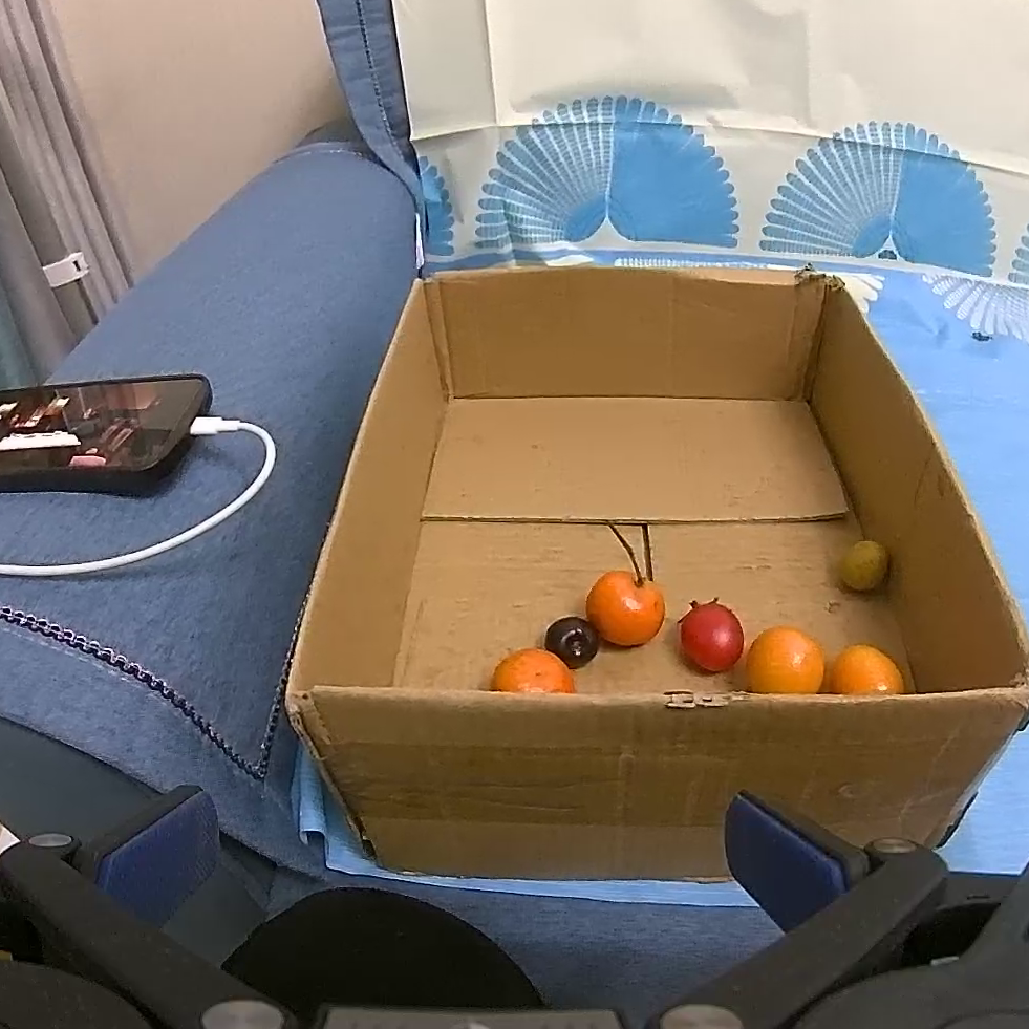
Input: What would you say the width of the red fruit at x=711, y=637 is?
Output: 3.3 cm, roughly.
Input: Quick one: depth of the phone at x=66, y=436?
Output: It's roughly 33.0 cm from the lens.
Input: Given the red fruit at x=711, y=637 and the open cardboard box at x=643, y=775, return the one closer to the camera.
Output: The open cardboard box is in front.
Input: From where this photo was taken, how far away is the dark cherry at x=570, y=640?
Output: Its depth is about 37.6 cm.
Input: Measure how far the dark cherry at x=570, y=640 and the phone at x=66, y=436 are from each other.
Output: It's about 26.4 cm.
